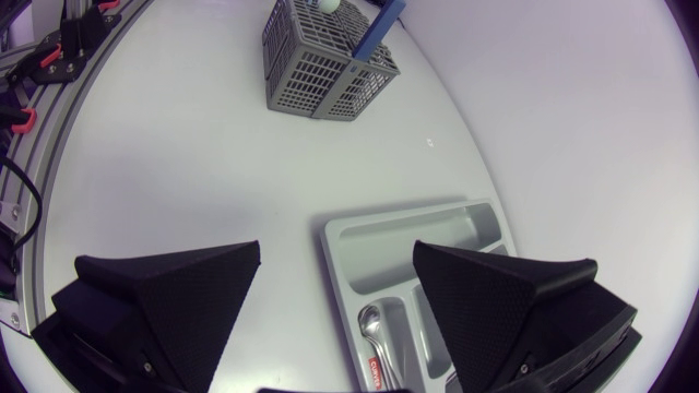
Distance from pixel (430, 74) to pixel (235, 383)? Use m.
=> Just about 0.902m.
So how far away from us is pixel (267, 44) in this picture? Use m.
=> The camera is 0.362m from pixel (267, 44).
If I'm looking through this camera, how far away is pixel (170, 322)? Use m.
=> Somewhere near 0.041m.
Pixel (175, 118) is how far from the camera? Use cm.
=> 24.0cm, roughly.
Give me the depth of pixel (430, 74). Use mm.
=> I'd say 744mm.
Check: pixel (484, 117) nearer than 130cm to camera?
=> Yes
